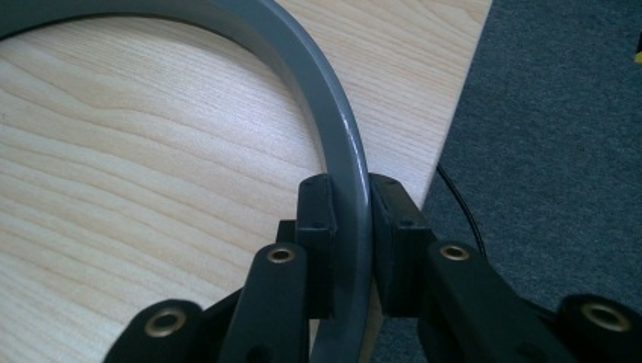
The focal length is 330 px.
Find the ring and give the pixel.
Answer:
(333, 142)

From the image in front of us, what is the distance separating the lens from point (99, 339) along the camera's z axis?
109 mm

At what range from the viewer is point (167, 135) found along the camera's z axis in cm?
13.8

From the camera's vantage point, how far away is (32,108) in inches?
5.80

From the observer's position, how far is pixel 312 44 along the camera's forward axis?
110 millimetres

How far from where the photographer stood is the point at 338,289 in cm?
9.0

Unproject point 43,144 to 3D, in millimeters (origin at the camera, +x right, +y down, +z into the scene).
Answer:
(-118, -16, 139)

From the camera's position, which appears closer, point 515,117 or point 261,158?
point 261,158

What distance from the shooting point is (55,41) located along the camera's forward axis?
0.162 m

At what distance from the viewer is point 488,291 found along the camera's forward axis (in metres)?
0.059

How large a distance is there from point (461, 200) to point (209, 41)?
0.749 metres

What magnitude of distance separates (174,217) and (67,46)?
11.3 cm

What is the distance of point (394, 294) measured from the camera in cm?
8.0

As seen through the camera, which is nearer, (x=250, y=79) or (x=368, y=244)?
(x=368, y=244)

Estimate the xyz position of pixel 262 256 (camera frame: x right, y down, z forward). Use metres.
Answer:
(-0.012, 0.016, 0.071)

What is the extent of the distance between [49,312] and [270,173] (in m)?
0.090

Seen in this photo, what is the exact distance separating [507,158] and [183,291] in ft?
2.917

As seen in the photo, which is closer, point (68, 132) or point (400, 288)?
point (400, 288)
